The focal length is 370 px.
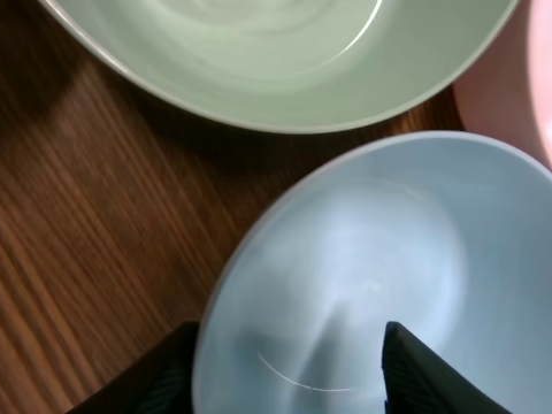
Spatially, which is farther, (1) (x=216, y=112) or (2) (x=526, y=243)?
(2) (x=526, y=243)

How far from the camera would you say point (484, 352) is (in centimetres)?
12.3

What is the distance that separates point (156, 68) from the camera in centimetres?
9.7

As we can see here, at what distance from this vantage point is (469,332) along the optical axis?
129 millimetres

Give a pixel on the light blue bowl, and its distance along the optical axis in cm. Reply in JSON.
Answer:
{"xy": [409, 253], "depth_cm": 13.1}

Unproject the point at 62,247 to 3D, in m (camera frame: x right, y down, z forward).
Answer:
(-0.067, 0.013, 0.120)

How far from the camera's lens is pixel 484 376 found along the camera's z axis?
12.0cm

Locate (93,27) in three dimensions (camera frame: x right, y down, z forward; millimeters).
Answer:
(-37, -37, 78)

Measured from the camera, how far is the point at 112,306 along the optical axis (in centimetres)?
12.6

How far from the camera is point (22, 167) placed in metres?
0.11

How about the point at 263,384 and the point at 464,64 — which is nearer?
the point at 464,64

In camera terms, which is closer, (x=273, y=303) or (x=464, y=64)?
(x=464, y=64)

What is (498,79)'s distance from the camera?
96 millimetres

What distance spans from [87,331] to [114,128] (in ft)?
0.22

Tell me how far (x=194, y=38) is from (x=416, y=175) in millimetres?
80

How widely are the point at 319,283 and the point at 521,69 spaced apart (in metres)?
0.08

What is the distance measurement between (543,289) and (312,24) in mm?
111

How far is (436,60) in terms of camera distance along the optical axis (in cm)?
9.1
